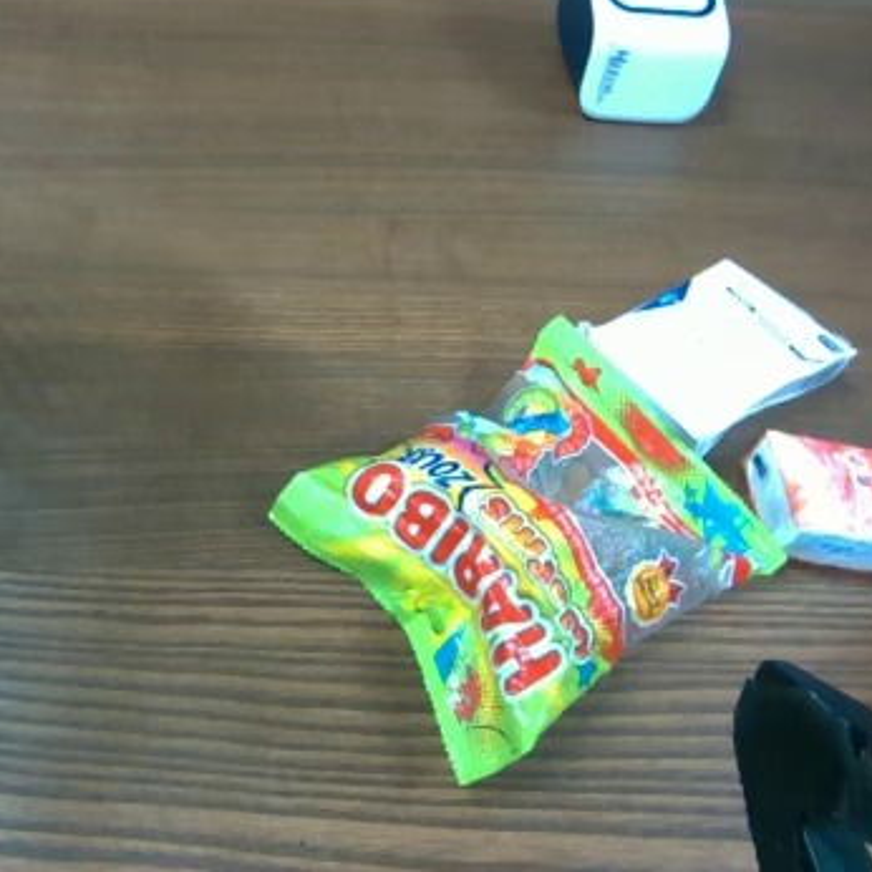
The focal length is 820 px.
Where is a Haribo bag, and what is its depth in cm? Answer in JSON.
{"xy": [535, 530], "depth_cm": 29.6}
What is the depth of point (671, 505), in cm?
34.4
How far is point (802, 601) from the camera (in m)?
0.345
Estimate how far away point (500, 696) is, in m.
0.277
